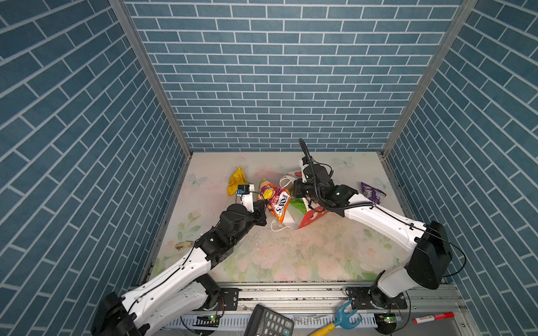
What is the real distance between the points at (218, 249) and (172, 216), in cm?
55.5
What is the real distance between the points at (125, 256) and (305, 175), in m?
0.720
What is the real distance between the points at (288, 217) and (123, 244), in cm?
63.5
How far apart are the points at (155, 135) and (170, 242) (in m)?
0.494
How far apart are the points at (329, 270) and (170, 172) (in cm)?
91.5
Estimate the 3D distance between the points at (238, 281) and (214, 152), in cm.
76.1
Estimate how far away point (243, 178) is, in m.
1.068
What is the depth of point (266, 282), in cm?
81.8
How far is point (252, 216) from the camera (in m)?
0.660
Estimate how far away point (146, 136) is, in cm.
89.9
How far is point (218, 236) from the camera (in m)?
0.595
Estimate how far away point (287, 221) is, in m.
0.916
